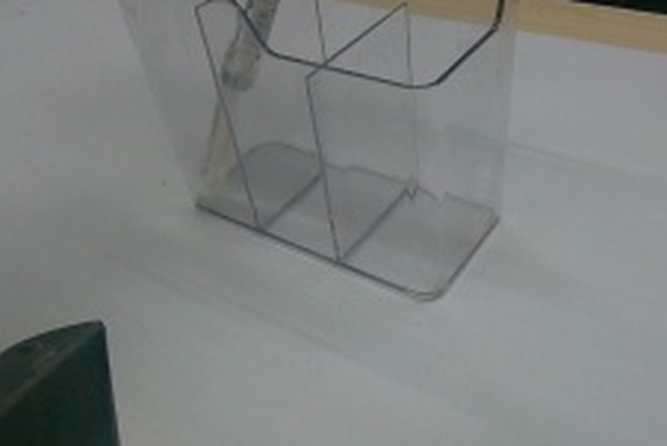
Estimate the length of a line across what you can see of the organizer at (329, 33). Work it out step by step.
True size: about 13.2 cm
Edge pixels: (166, 124), (506, 124)
Size in the image = 506 - 166 = 340 px
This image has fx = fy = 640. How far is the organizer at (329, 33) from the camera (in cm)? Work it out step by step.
Distance = focal length * true size / size in the image = 640 * 13.2 / 340 = 24.8 cm
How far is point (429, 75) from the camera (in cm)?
23.6
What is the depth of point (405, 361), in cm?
21.9
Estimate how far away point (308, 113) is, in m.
0.204
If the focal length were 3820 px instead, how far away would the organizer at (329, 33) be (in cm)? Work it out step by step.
Distance = focal length * true size / size in the image = 3820 * 13.2 / 340 = 148.3 cm
